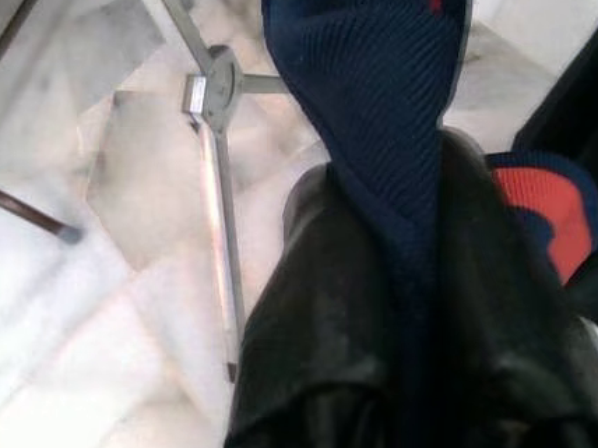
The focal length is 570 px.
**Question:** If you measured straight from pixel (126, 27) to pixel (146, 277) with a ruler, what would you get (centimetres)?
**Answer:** 48.1

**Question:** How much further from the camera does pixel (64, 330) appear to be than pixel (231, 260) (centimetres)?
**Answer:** 18.0

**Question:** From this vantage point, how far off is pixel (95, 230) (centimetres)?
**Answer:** 85.0

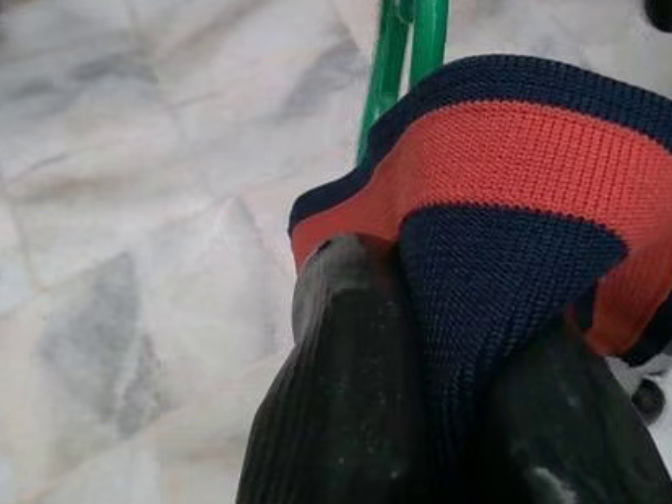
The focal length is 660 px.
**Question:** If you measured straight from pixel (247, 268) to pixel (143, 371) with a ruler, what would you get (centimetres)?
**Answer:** 19.3

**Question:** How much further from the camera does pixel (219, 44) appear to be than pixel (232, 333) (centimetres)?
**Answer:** 18.1

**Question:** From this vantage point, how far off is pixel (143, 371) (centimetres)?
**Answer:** 89.5

